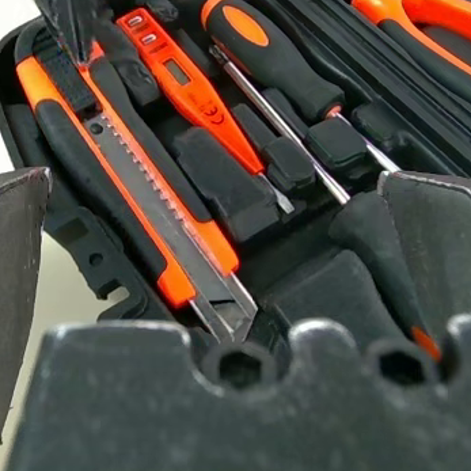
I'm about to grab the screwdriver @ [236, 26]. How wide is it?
22 millimetres
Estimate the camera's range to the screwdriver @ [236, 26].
241 millimetres
